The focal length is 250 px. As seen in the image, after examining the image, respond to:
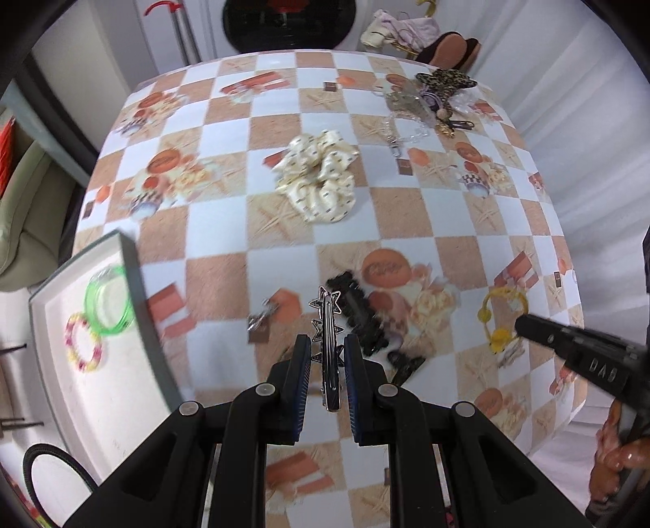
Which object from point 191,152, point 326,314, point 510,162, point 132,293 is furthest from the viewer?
point 510,162

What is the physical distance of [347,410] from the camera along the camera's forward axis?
0.213 meters

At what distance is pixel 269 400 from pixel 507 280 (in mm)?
323

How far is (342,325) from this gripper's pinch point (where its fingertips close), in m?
0.102

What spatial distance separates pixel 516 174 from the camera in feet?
1.052

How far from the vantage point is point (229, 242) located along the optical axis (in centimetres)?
23.7

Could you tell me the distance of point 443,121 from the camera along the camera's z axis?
1.028 feet

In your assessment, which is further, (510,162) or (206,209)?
(510,162)

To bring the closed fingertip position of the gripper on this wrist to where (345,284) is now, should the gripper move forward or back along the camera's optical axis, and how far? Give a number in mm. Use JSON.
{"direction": "forward", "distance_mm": 104}

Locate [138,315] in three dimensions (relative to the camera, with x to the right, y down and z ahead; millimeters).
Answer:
(-176, 36, 183)

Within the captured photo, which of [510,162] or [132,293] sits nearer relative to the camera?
[132,293]

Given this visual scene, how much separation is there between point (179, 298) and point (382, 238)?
0.217 metres

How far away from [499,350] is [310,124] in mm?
372

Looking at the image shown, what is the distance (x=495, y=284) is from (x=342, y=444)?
25.4 centimetres

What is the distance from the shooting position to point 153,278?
0.219 metres

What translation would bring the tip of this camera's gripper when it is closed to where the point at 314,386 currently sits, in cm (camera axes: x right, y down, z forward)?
(-1.2, 6.5, 8.5)

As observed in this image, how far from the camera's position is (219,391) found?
0.203 meters

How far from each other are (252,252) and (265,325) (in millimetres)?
72

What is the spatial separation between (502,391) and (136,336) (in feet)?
1.394

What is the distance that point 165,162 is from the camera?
24.9cm

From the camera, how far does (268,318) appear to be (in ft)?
0.739

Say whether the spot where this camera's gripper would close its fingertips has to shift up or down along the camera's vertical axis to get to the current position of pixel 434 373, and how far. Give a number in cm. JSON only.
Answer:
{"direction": "down", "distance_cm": 6.4}

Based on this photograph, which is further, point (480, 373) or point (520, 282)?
point (520, 282)

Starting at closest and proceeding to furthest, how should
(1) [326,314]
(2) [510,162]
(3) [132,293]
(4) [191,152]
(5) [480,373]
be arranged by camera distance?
(1) [326,314]
(3) [132,293]
(5) [480,373]
(4) [191,152]
(2) [510,162]

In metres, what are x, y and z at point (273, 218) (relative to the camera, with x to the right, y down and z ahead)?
(-0.055, -0.060, 0.248)

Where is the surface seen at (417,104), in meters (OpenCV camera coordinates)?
(0.134, -0.260, 0.294)

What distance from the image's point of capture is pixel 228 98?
0.281m
